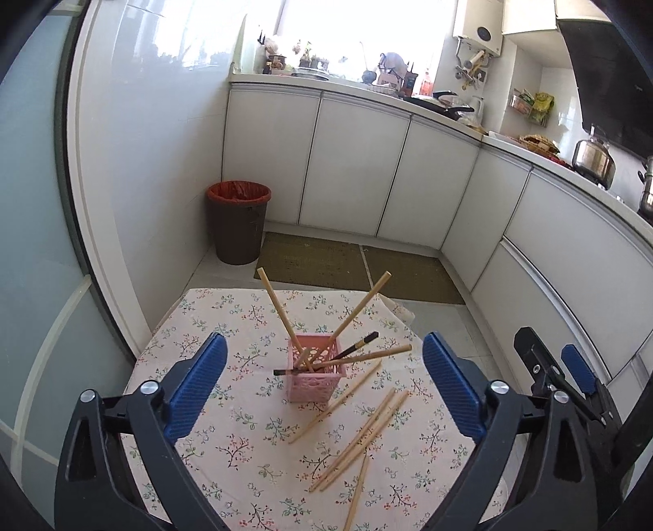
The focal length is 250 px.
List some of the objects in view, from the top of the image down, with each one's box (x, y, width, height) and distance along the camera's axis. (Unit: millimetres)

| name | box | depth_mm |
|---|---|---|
| black frying pan | [404, 91, 71, 30] | 994 |
| brown trash can | [207, 181, 64, 84] | 869 |
| green floor mat | [257, 232, 113, 59] | 1138 |
| green floor mat | [363, 246, 101, 59] | 1220 |
| pink plastic basket | [285, 334, 61, 69] | 342 |
| wooden chopstick | [320, 390, 89, 101] | 355 |

